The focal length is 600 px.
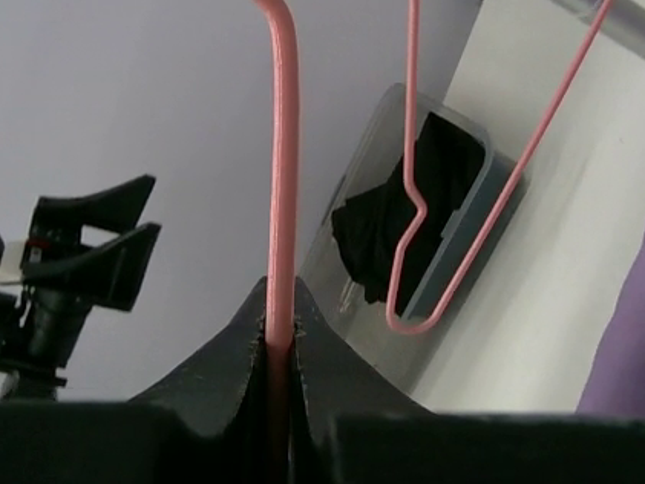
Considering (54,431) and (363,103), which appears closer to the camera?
(54,431)

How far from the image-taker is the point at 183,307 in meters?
0.958

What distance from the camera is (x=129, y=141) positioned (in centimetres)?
85.3

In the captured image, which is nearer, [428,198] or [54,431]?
[54,431]

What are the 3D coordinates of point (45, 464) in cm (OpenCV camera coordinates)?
(-1.5, 1.2, 3.2)

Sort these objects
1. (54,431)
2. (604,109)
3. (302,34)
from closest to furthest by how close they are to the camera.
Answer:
1. (54,431)
2. (604,109)
3. (302,34)

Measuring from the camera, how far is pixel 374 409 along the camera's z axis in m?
0.075

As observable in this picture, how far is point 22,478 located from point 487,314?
0.718 meters

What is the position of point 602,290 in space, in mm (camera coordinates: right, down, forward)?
(266, 45, 585)

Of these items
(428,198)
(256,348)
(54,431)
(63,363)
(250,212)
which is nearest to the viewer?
(54,431)

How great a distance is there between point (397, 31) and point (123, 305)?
0.631 meters

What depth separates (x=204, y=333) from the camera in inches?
38.74

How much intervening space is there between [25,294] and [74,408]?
23.02 inches

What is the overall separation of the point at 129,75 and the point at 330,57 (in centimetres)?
30.3

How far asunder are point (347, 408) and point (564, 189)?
25.27 inches

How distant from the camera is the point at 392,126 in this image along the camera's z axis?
90.0 cm

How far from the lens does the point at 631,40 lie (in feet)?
1.167

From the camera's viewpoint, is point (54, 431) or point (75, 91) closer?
point (54, 431)

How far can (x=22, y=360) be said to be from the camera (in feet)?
1.866

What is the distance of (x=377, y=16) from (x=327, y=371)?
91.0 centimetres

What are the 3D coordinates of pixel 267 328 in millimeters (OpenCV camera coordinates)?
(-10, 15, 108)

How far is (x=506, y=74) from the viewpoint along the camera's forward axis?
795 mm

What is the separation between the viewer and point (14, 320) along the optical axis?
561mm
